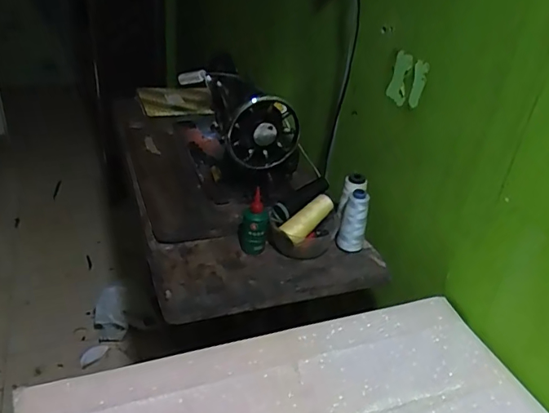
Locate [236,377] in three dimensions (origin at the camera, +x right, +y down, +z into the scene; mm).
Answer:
(-47, 215, 632)

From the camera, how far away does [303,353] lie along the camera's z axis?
0.668 metres

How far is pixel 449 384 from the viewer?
2.144 ft

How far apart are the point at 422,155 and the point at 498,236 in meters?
0.205

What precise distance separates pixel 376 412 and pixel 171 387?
25.0 cm

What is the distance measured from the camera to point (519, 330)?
659mm

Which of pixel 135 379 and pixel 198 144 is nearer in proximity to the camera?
pixel 135 379

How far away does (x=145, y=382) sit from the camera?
61.2 centimetres

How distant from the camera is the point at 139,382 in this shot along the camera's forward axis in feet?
2.005

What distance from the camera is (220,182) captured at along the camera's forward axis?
0.957 meters

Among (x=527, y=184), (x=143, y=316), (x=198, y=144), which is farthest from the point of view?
(x=143, y=316)

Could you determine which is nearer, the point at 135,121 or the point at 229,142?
the point at 229,142

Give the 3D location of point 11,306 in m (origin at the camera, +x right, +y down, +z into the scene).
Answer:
(-0.848, 0.322, 1.621)

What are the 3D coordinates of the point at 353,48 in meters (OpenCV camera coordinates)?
(0.138, -0.276, 0.879)

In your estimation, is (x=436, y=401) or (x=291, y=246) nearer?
(x=436, y=401)

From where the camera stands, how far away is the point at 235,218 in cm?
91.4

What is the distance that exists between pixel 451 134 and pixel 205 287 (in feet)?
1.430

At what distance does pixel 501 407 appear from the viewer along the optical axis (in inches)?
24.64

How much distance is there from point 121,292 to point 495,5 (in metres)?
1.265

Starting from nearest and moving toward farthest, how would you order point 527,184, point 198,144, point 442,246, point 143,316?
1. point 527,184
2. point 442,246
3. point 198,144
4. point 143,316

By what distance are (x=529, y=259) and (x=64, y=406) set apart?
0.587 m

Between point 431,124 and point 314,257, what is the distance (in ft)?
0.957

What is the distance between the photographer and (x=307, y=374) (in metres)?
0.647
